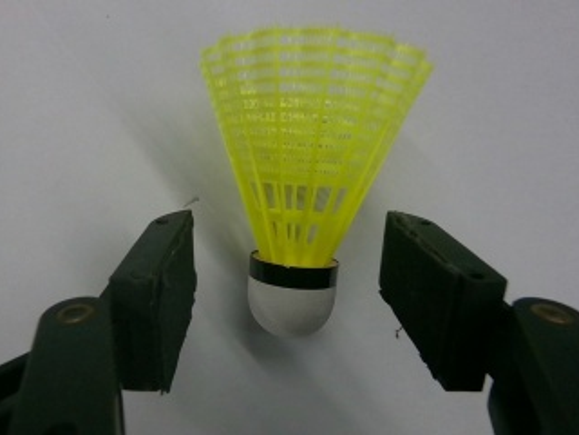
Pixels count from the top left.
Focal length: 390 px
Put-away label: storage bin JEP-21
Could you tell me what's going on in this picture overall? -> A bright yellow shuttlecock with a pale rounded base and a black band lies on a plain, light surface. Two dark gripper fingers reach in from the left and right, on either side of its base. A few tiny dark specks of debris are also visible nearby.
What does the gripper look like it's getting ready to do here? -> Pick up the shuttlecock
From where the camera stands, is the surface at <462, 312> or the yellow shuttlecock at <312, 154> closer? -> the surface at <462, 312>
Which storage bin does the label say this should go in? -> Bin JEP-21
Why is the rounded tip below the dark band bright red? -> The rounded tip isn't red; it's white or pale grey.
